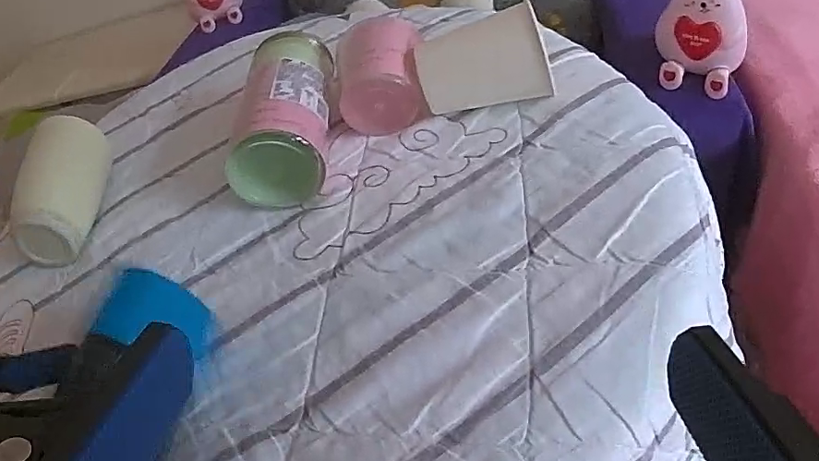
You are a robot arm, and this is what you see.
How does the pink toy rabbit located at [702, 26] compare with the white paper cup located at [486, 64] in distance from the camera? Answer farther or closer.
Farther
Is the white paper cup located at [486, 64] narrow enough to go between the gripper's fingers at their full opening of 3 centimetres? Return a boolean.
False
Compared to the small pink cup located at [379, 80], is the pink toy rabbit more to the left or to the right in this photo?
Right
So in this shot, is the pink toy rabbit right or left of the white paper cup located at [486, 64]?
Right
